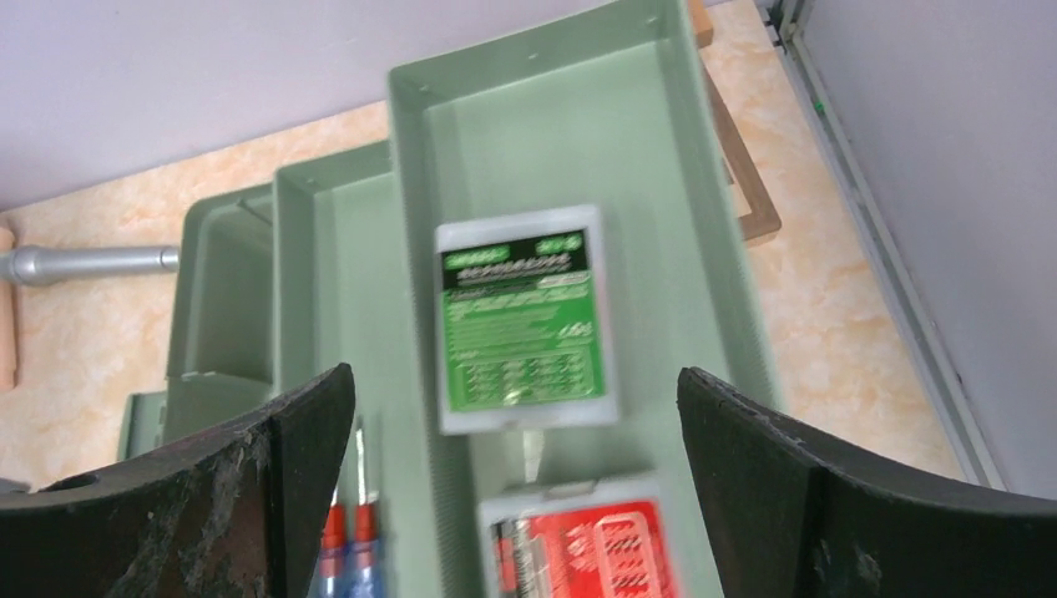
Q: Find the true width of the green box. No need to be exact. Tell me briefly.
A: Around 9 centimeters across.
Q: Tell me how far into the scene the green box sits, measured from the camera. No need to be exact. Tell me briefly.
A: 25 centimeters from the camera.
